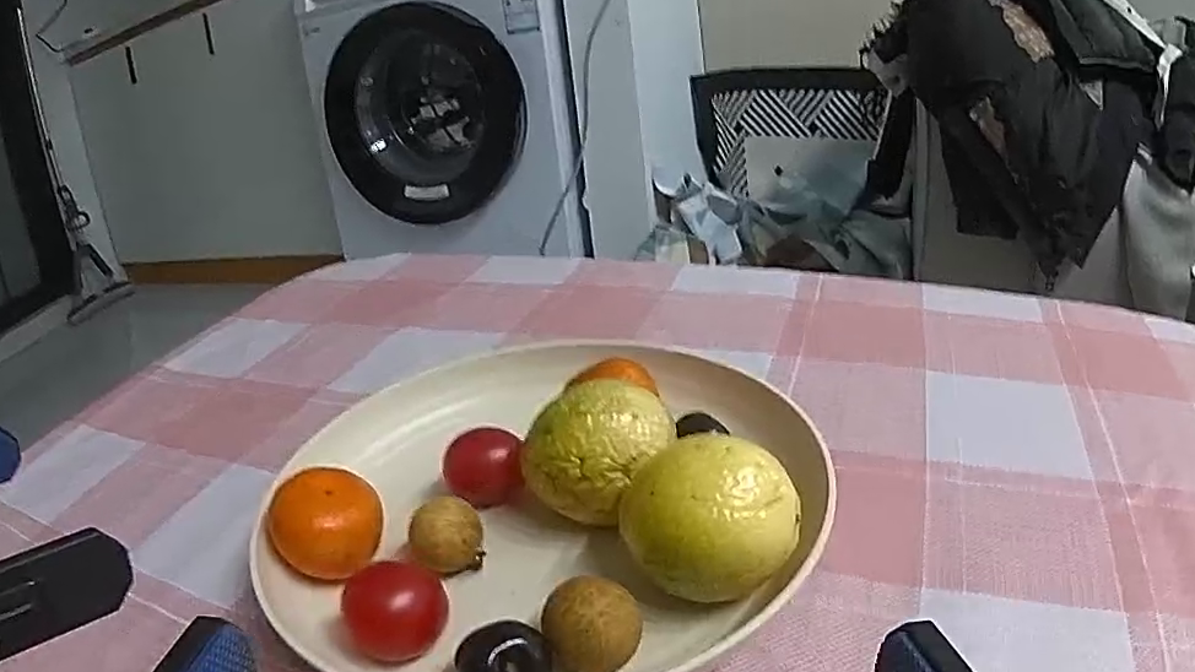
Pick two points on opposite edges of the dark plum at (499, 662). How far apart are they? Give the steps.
Actual span: about 2.6 cm
Edges: (454, 662), (552, 662)
Span in the image = 552 - 454 = 98 px
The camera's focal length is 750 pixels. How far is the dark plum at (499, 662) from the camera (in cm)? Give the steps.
Depth = focal length * actual span / span in the image = 750 * 2.6 / 98 = 19.9 cm
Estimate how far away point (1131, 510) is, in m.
0.226
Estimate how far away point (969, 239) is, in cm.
100.5
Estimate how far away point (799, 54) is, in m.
1.819
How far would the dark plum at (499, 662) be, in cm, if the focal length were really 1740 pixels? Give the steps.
Depth = focal length * actual span / span in the image = 1740 * 2.6 / 98 = 46.2 cm
